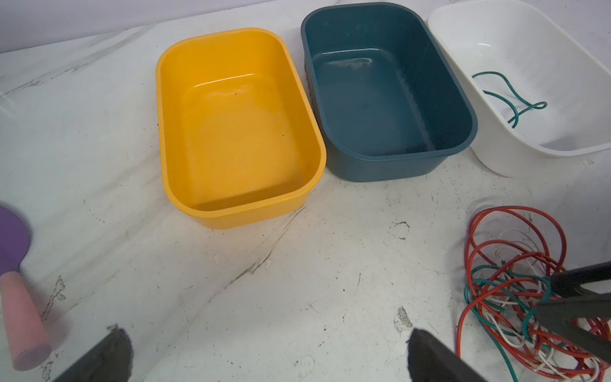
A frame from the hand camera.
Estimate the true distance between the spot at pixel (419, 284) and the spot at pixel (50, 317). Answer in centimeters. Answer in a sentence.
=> The spot at pixel (50, 317) lies at a distance from the spot at pixel (419, 284) of about 37.0 cm.
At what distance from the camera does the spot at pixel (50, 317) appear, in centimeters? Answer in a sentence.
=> The camera is separated from the spot at pixel (50, 317) by 24.7 cm.
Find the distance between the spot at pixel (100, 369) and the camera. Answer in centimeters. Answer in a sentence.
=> The spot at pixel (100, 369) has a depth from the camera of 7.0 cm.
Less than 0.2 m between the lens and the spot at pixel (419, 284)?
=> Nope.
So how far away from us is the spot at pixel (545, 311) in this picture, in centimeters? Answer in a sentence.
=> The spot at pixel (545, 311) has a depth from the camera of 21.8 cm.
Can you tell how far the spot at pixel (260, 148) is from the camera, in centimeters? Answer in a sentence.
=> Looking through the camera, the spot at pixel (260, 148) is about 35.1 cm away.
